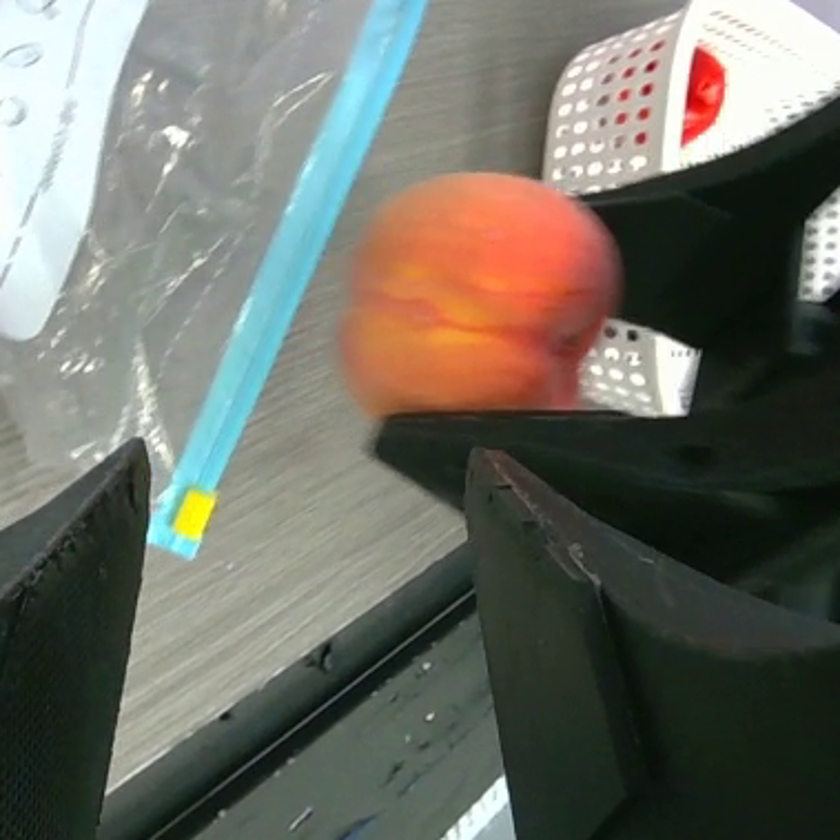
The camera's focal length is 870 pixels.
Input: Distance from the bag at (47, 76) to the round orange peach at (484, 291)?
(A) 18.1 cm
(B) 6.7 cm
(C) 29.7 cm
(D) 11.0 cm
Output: D
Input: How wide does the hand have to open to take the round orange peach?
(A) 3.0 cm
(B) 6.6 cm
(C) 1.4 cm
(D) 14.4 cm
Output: B
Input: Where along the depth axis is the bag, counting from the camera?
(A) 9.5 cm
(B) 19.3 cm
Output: B
